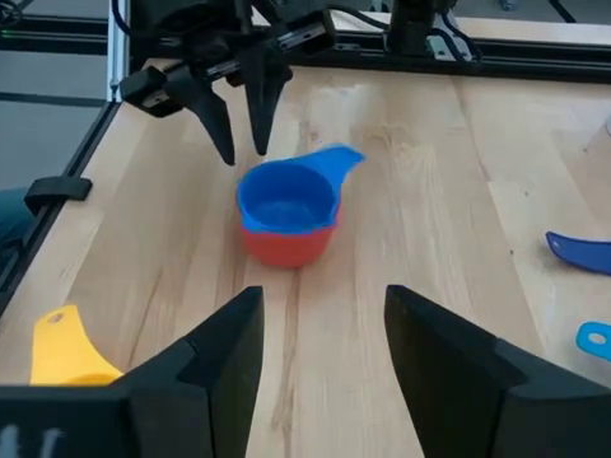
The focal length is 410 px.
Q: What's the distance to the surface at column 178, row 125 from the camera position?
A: It's roughly 469 mm from the lens.
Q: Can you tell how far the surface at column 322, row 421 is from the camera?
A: Close to 273 mm.
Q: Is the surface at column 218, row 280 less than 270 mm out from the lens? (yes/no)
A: No
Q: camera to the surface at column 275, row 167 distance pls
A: It's roughly 347 mm from the lens.
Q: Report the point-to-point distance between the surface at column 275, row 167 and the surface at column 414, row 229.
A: Around 142 mm.
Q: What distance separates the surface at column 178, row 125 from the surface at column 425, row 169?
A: About 280 mm, straight-line.
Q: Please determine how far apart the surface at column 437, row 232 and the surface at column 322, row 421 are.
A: The distance is about 201 mm.
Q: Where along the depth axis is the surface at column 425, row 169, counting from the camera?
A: Estimated at 440 mm.
